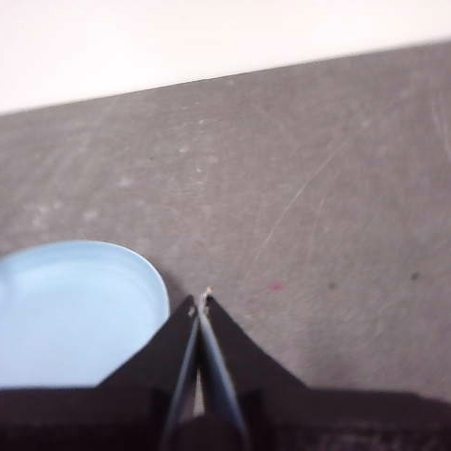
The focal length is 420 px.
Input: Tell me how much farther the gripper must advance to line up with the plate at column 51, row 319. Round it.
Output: 15 centimeters
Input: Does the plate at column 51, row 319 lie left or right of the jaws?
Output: left
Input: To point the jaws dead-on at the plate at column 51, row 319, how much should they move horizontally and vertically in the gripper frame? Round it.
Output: 11 centimeters to the left / 11 centimeters down
